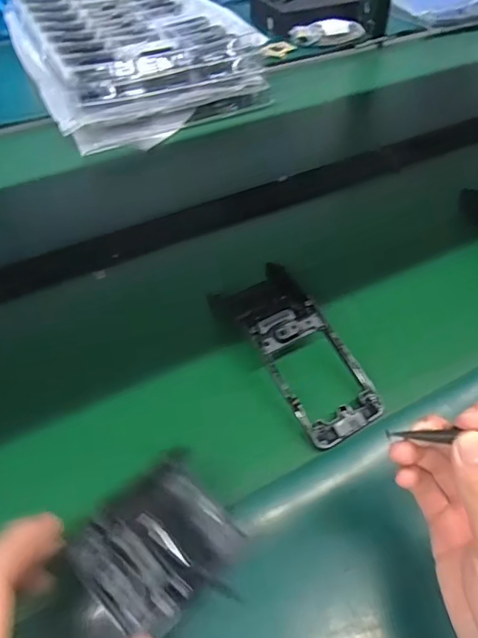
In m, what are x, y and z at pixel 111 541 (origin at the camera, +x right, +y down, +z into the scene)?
(-0.075, 0.132, 0.287)

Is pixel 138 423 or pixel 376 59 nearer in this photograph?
pixel 138 423

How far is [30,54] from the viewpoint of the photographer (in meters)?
0.780

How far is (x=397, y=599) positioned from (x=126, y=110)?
26.51 inches

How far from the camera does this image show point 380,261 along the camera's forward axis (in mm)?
655

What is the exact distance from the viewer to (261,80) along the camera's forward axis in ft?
2.516

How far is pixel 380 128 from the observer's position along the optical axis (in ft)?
3.452

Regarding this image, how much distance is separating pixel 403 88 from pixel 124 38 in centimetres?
59.1

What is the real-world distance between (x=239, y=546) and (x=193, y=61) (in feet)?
2.113

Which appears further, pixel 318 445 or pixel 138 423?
pixel 138 423

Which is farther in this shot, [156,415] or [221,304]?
[156,415]

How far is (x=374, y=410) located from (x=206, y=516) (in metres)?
0.164

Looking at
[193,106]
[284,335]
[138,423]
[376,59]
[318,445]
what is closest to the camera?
[318,445]

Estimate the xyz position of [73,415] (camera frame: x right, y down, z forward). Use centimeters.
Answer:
(-17.9, 10.4, 52.9)

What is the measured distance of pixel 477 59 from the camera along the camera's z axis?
1048 mm

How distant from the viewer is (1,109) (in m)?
1.048

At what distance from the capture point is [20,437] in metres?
0.495

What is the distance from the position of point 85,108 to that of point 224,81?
218 mm

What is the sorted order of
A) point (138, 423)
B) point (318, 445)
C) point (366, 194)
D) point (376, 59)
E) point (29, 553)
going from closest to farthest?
point (29, 553) → point (318, 445) → point (138, 423) → point (366, 194) → point (376, 59)

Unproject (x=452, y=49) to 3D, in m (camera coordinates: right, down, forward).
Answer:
(0.465, -0.584, 1.035)

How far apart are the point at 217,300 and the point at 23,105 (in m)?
0.880

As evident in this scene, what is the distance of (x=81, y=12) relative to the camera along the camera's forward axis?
86.7cm

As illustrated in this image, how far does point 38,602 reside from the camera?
11.01 inches
